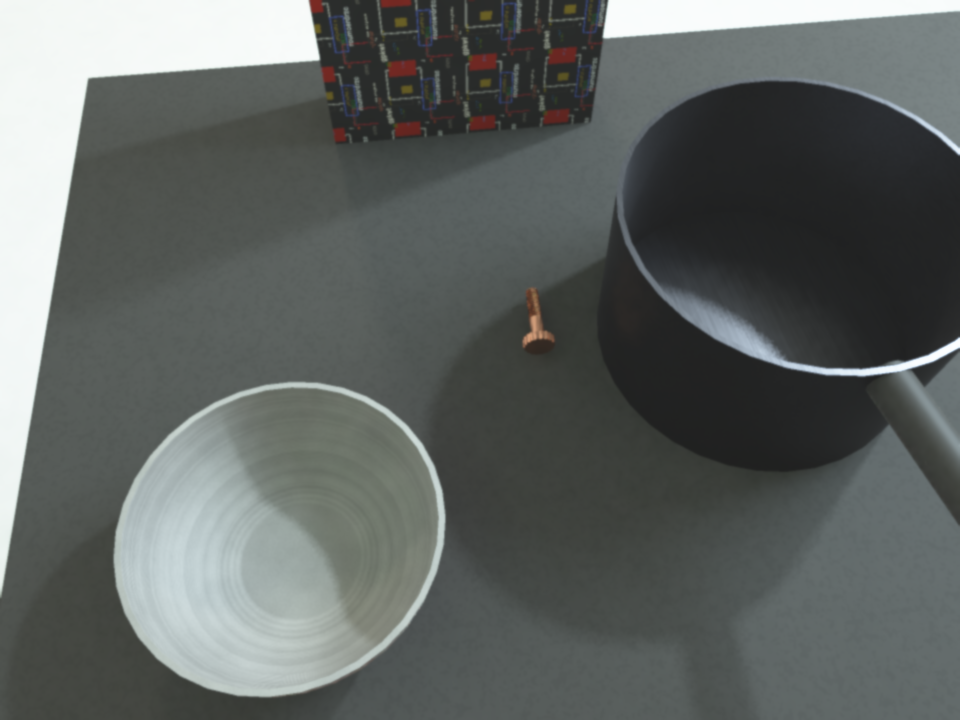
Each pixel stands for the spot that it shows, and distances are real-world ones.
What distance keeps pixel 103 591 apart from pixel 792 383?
0.37m

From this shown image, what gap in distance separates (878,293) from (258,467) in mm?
400

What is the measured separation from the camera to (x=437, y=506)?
43.0cm

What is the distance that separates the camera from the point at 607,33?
6.320ft

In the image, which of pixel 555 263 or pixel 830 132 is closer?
pixel 830 132

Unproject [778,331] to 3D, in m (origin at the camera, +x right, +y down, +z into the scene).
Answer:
(0.187, -0.018, 0.547)

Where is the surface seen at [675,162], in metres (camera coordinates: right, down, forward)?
(0.120, -0.122, 0.538)

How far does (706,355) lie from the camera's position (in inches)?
16.79

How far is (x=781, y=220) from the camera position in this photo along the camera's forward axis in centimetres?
59.3

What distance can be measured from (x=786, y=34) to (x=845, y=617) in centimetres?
46.5

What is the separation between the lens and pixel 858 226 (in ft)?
1.84

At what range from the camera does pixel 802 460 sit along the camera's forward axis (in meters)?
0.49

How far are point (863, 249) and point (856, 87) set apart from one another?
17.4cm

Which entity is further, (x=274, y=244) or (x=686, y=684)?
(x=274, y=244)

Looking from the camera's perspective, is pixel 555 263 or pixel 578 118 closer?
pixel 555 263

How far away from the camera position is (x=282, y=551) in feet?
1.55

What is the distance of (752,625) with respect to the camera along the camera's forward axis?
1.497 feet
